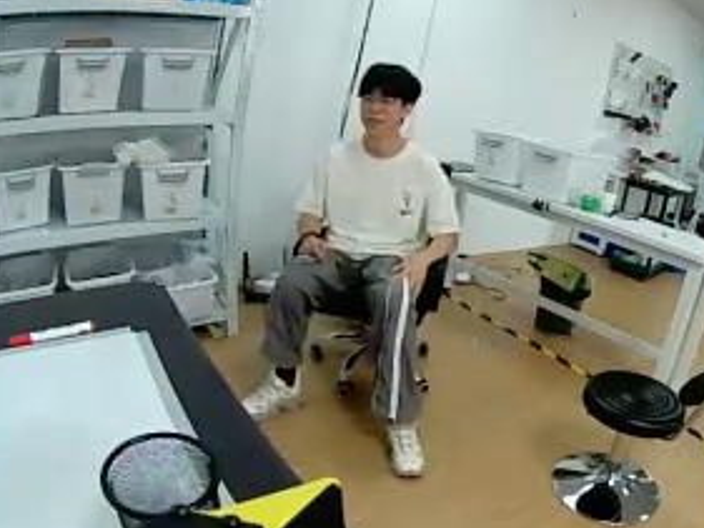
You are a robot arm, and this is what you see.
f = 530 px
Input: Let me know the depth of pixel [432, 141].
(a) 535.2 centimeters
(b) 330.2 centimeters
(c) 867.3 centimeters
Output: (b)
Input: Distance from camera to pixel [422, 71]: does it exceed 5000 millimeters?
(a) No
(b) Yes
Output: (a)
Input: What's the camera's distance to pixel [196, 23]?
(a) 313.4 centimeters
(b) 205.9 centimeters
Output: (b)
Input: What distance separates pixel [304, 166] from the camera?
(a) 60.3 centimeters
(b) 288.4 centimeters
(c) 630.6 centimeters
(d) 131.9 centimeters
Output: (b)
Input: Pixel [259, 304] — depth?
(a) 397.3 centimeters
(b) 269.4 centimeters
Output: (b)
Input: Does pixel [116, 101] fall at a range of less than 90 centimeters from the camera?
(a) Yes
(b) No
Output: (b)
